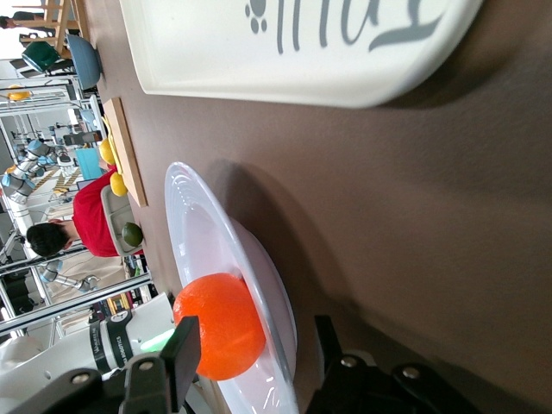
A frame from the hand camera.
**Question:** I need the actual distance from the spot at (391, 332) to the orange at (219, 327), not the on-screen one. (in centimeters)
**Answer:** It comes to 10.6 cm.

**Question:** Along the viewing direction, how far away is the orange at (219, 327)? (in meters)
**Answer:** Estimated at 0.196 m.

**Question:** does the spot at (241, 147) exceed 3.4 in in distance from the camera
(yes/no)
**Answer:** Yes

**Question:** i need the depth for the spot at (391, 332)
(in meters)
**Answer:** Maybe 0.128 m.

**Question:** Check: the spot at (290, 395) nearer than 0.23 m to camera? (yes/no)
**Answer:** Yes

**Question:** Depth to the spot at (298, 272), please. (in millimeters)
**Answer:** The spot at (298, 272) sits about 183 mm away.

